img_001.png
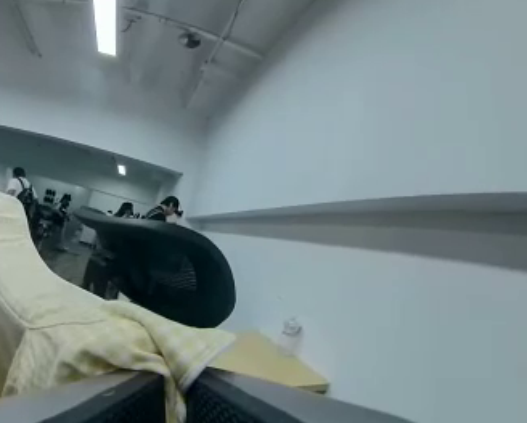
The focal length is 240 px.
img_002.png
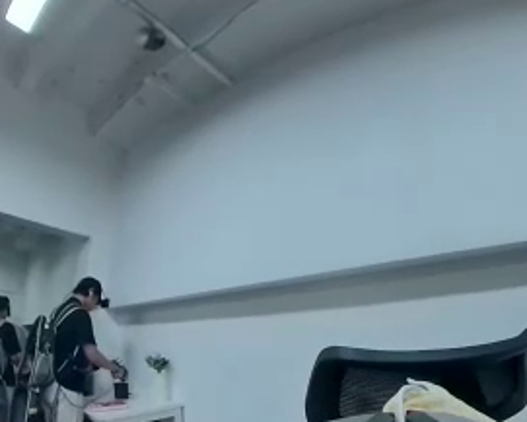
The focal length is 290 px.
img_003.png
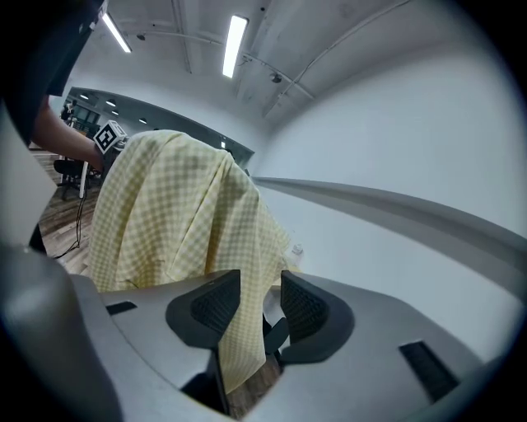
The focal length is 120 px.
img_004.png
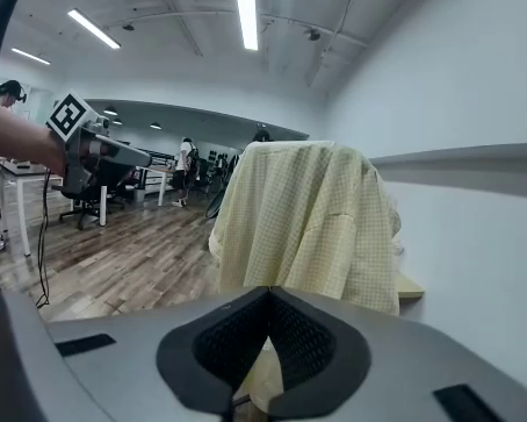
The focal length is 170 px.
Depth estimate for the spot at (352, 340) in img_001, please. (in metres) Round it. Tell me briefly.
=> Depth: 0.95 m.
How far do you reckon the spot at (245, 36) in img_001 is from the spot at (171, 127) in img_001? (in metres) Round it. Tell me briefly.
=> Around 1.92 m, point to point.
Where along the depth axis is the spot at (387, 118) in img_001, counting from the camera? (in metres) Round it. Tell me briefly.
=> The depth is 0.98 m.
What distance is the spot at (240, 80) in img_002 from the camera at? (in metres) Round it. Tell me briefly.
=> Depth: 2.42 m.
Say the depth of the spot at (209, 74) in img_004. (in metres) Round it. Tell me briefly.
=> Close to 3.09 m.
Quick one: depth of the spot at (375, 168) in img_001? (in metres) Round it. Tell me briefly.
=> Roughly 0.98 m from the viewpoint.
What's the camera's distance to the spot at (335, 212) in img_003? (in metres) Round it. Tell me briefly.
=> It's 0.90 m away.
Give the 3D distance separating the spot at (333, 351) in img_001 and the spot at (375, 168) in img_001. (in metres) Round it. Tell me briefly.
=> 0.77 m
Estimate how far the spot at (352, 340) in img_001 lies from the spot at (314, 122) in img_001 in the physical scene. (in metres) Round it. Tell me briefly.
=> Roughly 1.10 m.
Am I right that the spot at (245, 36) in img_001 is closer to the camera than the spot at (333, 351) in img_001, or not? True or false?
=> false
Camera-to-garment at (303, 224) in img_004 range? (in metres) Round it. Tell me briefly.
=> 0.24 m from the camera.
